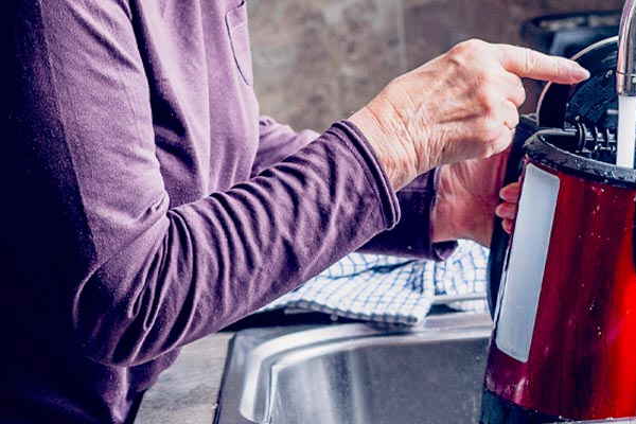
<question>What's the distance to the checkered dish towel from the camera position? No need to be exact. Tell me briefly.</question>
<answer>268 cm from the camera.</answer>
